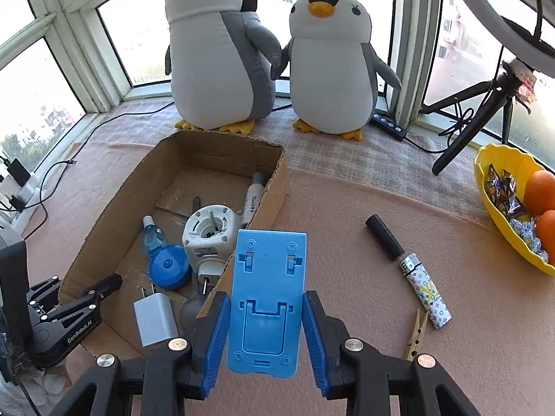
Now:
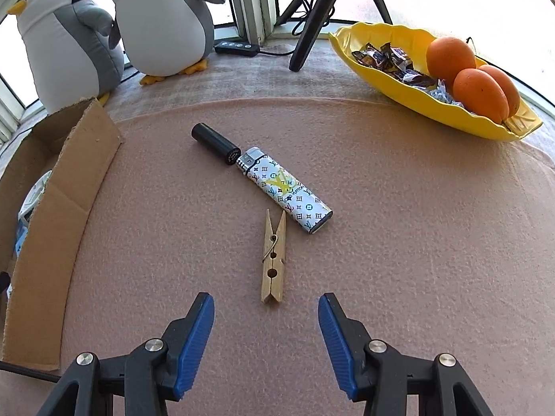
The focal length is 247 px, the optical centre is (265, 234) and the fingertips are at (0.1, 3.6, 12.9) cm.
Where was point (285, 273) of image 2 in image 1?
[416, 352]
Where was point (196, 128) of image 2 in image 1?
[372, 219]
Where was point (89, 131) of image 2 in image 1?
[277, 183]
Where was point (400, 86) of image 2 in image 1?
[506, 226]
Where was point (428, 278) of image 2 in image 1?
[485, 369]
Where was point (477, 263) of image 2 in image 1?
[513, 363]
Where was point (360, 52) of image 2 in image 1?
[488, 180]
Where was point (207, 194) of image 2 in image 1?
[375, 281]
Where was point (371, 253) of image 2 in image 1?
[462, 348]
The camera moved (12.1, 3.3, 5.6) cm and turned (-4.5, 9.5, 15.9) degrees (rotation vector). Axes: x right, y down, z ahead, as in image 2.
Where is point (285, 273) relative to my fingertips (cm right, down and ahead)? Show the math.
Same point in image 1: (416, 352)
Lens distortion: too large to triangulate
Depth by eye ~ 15.5 cm
Right of the camera = (x - centre x) * depth / focal length = (285 - 265) * 15.5 / 247 = 1.3 cm
Down from the camera = (y - centre y) * depth / focal length = (273 - 234) * 15.5 / 247 = 2.4 cm
Offset = (right, down, depth) - fingertips = (1.3, 2.4, 15.5) - (0.1, 3.6, 12.9) = (1.2, -1.2, 2.6) cm
Between the fingers? no
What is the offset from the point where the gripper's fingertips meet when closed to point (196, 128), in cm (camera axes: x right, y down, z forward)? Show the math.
Same point in image 1: (372, 219)
Lens distortion: too large to triangulate
Depth by eye ~ 19.7 cm
Right of the camera ~ -6.0 cm
Down from the camera ~ -9.3 cm
Offset = (right, down, depth) - fingertips = (-6.0, -9.3, 19.7) - (0.1, 3.6, 12.9) = (-6.1, -12.9, 6.8) cm
Between the fingers? no
